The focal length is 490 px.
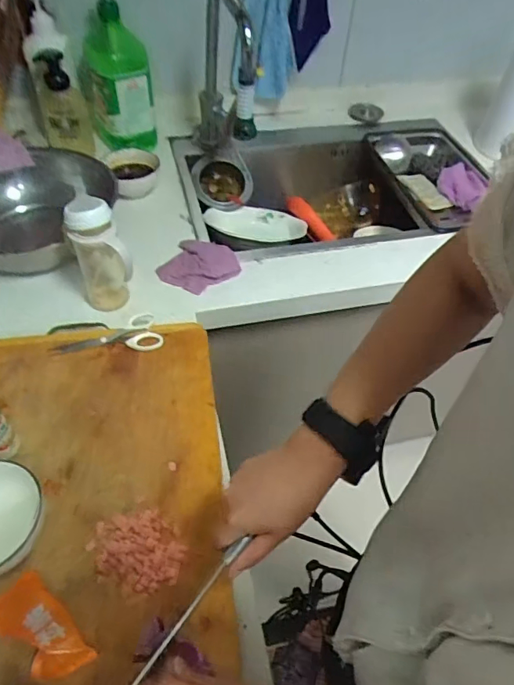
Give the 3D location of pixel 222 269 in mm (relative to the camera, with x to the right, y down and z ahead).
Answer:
(-57, -118, 796)

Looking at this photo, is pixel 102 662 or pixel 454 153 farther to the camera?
pixel 454 153

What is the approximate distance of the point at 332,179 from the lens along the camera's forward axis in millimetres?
1085

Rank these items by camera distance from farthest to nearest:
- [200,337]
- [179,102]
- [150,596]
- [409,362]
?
[179,102], [200,337], [150,596], [409,362]

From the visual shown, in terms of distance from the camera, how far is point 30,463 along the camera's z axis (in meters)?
0.550

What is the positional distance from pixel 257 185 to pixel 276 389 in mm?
440

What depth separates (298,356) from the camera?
102.7 centimetres

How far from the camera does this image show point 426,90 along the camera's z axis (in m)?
1.099

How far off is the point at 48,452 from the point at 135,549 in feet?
0.529

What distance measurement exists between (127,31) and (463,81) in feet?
2.471

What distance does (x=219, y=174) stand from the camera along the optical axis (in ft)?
3.350

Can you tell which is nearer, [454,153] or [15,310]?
[15,310]

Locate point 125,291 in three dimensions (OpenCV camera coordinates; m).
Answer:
(-0.203, -0.078, 0.754)

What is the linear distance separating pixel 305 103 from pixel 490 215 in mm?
836

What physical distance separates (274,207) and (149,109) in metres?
0.310

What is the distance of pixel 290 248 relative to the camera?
2.868 feet

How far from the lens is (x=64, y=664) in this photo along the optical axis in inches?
16.60

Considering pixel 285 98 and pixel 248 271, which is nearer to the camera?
pixel 248 271

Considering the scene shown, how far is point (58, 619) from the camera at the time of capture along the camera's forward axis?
1.462ft

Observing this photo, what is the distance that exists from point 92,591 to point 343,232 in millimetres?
913

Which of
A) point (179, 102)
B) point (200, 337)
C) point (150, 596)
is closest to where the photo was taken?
point (150, 596)

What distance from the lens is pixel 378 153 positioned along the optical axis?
3.520 feet

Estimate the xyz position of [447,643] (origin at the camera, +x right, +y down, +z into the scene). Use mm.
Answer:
(104, 164, 261)
